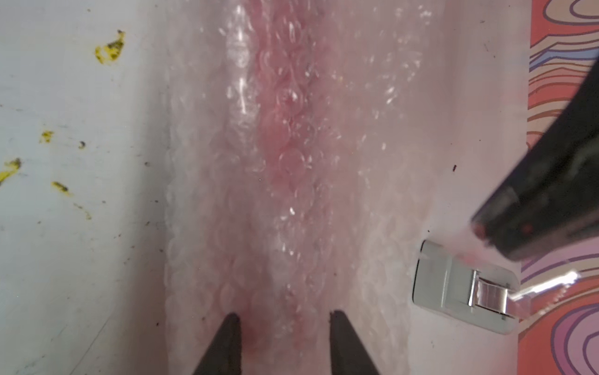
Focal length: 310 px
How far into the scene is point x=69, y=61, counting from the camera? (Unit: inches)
roughly 4.1 inches
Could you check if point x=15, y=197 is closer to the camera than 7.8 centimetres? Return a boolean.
false
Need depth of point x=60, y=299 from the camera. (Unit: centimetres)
roughly 11.2 centimetres
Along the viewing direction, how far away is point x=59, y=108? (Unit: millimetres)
roughly 103 millimetres
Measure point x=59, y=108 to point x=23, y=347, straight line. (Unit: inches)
roughly 3.0 inches
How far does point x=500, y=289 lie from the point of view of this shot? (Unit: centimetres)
roughly 28.6 centimetres
